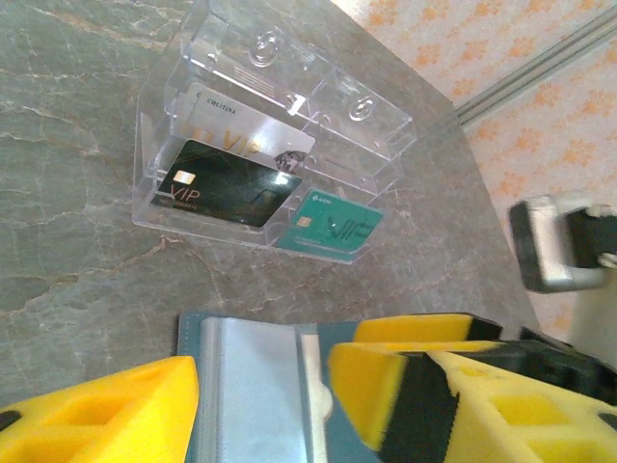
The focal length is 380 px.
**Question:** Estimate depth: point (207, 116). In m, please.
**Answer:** approx. 0.216 metres

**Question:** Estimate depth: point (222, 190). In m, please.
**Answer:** approx. 0.245 metres

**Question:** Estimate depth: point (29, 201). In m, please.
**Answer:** approx. 0.191 metres

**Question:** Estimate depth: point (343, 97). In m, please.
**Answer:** approx. 0.283 metres

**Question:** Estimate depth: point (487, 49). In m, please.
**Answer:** approx. 0.727 metres

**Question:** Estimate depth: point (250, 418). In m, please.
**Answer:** approx. 0.215 metres

